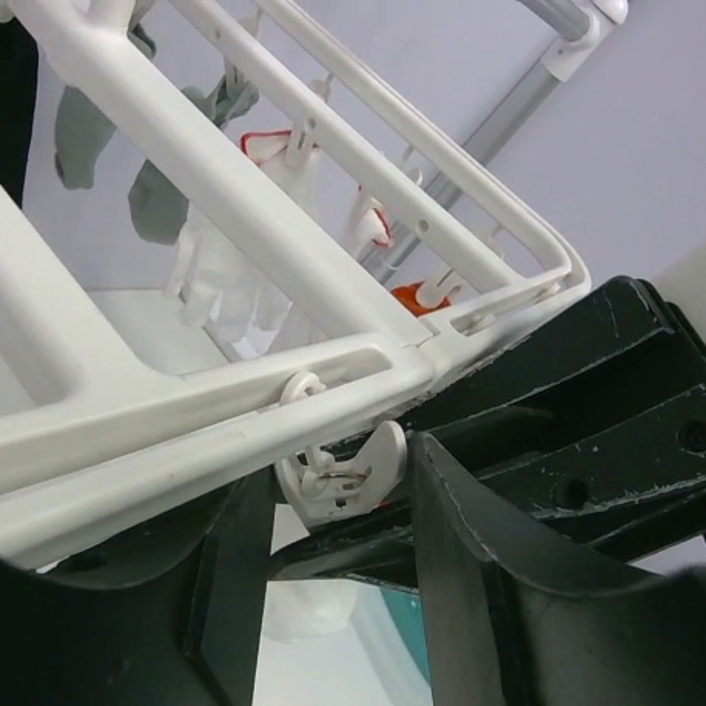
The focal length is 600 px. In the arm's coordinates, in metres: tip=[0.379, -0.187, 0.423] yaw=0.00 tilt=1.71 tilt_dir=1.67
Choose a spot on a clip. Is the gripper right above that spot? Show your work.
Clip: at (381, 460)
Going straight down, the gripper lands at: (316, 472)
Gap right in the image ≈ 0.011 m
Gap up in the image ≈ -0.001 m
Image right, in the arm's axes = (cos(yaw), sin(yaw)) = (cos(0.00), sin(0.00)) = (1.000, 0.000)
Image up, in the arm's axes = (-sin(yaw), cos(yaw)) = (0.000, 1.000)
Move = gap right * image right + gap up * image up = 0.011 * (1.000, 0.000) + (-0.001) * (0.000, 1.000) = (0.011, -0.001) m
Target = tip + move = (0.379, -0.187) + (0.011, -0.001) = (0.390, -0.188) m
Distance to move = sqrt(0.011^2 + (-0.001)^2) = 0.011 m
Lined up (within 0.02 m)? 0.011 < 0.02, so yes
